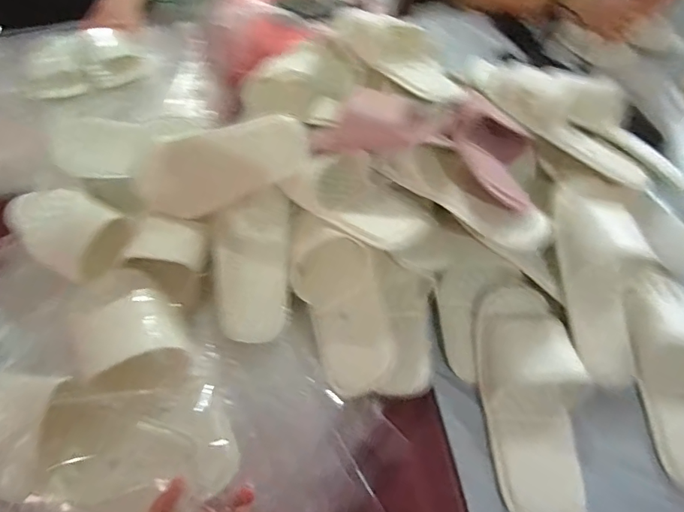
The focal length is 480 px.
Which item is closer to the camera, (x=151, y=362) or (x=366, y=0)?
(x=151, y=362)

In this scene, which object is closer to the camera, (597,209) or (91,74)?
(597,209)

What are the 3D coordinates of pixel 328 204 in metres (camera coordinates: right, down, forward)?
(-0.017, -0.060, 0.554)

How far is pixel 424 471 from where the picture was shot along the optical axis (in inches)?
20.24

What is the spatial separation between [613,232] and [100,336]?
589mm

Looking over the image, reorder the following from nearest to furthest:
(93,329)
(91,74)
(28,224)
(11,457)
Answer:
(11,457) → (93,329) → (28,224) → (91,74)

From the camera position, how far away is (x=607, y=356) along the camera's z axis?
22.39 inches

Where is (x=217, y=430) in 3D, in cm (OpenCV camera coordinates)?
(-12.2, 16.9, 47.0)

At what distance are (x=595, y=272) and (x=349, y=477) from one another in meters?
0.355

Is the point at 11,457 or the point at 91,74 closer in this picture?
the point at 11,457

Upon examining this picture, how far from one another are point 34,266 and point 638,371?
0.716 meters

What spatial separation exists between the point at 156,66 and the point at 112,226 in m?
0.372

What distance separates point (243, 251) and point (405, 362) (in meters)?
0.229

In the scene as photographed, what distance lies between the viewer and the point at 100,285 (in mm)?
538

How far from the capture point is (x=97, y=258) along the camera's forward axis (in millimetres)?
548

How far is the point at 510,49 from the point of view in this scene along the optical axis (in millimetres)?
924

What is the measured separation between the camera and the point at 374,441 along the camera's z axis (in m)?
0.516

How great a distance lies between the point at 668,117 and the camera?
0.781 m

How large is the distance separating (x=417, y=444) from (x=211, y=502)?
8.41 inches

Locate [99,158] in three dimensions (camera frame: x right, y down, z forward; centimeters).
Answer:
(-38.8, -15.6, 73.0)

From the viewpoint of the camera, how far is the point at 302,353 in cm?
56.1

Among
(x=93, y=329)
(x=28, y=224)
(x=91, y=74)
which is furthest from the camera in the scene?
(x=91, y=74)

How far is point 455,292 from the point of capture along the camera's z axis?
0.609 metres
